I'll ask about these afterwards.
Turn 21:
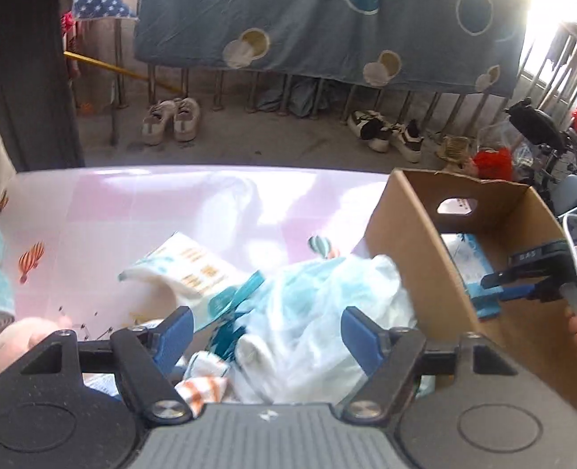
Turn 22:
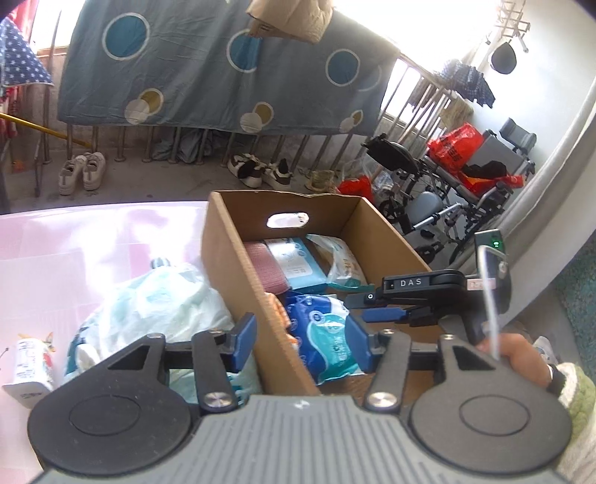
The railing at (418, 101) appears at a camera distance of 62.8 inches.
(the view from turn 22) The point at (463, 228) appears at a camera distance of 56.5 inches.
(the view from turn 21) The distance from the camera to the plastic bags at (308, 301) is 10.5 inches.
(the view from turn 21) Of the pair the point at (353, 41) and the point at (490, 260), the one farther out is the point at (353, 41).
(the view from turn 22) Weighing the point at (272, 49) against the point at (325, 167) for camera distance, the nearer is the point at (272, 49).
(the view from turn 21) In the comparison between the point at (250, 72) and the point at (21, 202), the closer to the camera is the point at (21, 202).
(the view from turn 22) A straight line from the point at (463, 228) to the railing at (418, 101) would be 36.8 inches long.
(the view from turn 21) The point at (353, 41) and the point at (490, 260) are 41.5 inches apart.
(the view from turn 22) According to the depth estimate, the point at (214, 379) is 2.7 inches from the camera.
